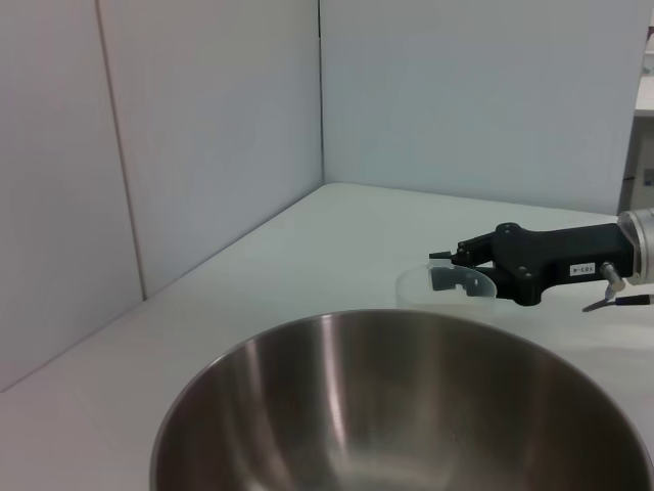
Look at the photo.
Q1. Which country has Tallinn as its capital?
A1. Estonia

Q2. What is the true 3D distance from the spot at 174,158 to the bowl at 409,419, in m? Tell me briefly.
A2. That's roughly 0.351 meters.

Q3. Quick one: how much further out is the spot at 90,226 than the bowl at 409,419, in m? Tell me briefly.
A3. I'd say 0.135 meters.

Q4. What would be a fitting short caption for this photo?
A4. Robot gripper at a clear container

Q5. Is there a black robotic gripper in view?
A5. Yes, on the right

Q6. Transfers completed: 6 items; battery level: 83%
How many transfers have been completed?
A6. 6 items have been transferred so far.

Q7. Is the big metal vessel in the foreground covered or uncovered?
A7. Uncovered

